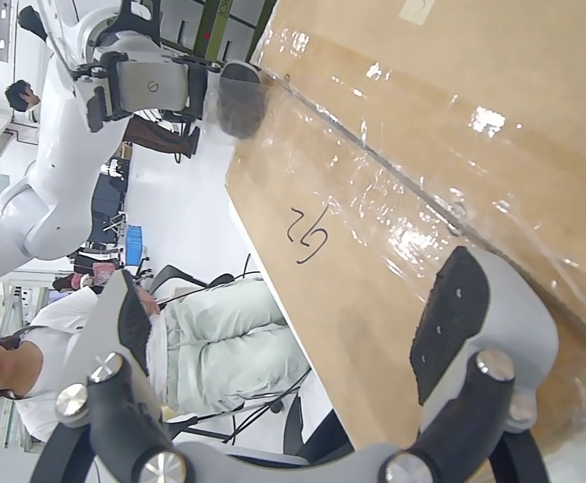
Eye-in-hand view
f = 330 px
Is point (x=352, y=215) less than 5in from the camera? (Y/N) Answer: N
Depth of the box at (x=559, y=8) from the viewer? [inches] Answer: The box at (x=559, y=8) sits about 3.5in away.
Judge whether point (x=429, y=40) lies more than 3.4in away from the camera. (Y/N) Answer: Y
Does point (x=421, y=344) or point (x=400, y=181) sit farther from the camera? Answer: The farther one is point (x=400, y=181).
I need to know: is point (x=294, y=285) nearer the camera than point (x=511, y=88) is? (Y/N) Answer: N
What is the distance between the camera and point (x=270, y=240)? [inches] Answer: Depth: 9.7in.
